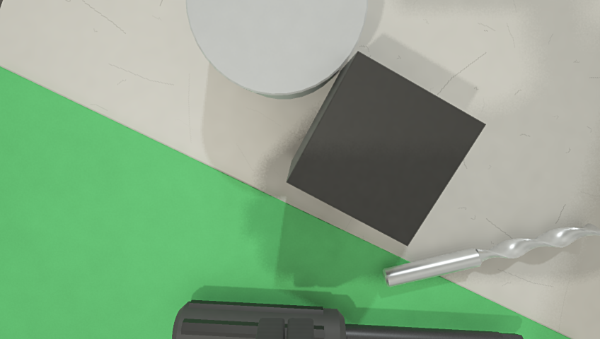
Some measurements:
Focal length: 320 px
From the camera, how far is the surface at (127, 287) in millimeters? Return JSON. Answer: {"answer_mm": 156}
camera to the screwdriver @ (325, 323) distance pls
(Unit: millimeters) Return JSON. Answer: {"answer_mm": 139}
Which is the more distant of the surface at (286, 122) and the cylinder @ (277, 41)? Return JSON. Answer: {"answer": "surface at (286, 122)"}
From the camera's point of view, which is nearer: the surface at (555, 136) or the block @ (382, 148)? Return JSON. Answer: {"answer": "block @ (382, 148)"}
